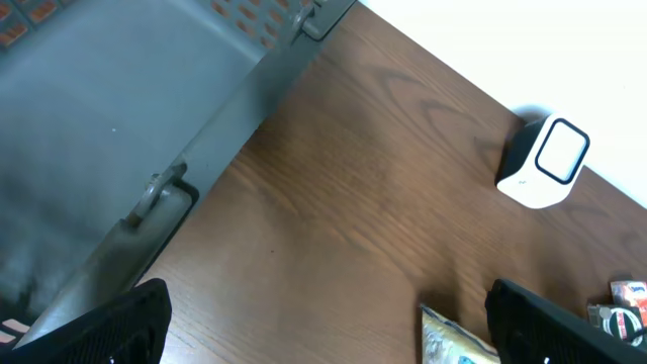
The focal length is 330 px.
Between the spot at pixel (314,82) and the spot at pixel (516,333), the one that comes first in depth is the spot at pixel (516,333).
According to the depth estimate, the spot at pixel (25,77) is 33.0 cm from the camera.
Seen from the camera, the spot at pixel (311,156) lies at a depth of 43.6 cm.
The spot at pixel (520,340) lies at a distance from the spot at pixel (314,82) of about 42.8 cm.
